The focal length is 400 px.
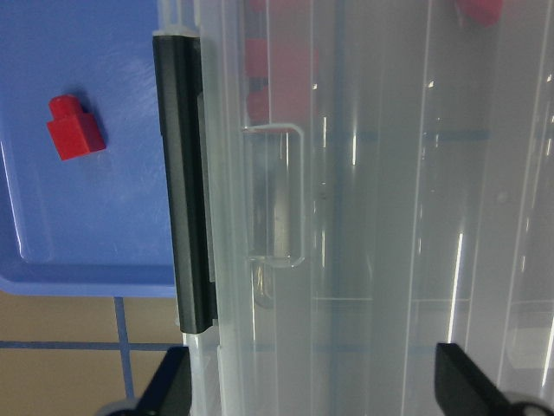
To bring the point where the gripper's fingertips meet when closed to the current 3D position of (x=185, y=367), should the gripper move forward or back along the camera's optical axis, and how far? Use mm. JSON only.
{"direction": "back", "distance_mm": 21}

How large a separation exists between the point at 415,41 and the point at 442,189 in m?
0.143

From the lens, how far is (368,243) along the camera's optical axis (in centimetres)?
41.6

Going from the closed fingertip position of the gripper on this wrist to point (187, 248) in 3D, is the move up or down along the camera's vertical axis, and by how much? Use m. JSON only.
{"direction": "up", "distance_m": 0.035}

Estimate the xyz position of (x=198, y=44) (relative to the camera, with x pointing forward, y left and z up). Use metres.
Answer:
(0.215, 0.043, 0.089)

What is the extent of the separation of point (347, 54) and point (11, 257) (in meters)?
0.401

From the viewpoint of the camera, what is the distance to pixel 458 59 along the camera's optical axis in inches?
14.47

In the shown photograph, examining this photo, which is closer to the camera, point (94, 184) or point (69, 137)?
point (69, 137)

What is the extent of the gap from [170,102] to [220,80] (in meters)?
0.030

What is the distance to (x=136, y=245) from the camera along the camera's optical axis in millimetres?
426

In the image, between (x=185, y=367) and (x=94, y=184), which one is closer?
(x=185, y=367)

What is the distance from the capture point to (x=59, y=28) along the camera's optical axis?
373 millimetres

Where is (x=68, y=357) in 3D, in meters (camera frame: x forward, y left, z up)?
(0.468, 0.246, -0.172)

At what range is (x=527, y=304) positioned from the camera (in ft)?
1.402

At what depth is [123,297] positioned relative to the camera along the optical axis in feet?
1.455

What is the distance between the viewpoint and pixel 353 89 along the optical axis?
377mm

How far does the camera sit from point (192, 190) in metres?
0.229

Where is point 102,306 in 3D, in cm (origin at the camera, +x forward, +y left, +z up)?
(44.8, 19.7, -10.8)

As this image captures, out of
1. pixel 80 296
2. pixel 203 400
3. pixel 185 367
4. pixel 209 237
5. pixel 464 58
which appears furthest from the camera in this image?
pixel 80 296

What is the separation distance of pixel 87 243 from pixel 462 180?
0.392 meters

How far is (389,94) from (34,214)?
0.382m

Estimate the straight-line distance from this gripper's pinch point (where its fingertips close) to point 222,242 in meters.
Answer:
0.103

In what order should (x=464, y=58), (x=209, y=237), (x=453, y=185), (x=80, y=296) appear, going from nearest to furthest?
(x=209, y=237) < (x=464, y=58) < (x=453, y=185) < (x=80, y=296)

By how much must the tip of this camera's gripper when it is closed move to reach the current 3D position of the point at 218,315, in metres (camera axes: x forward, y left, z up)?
(0.096, 0.051, -0.010)

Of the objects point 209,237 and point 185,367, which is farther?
point 209,237

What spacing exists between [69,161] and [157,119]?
0.336 ft

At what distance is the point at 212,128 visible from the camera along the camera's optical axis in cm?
22.7
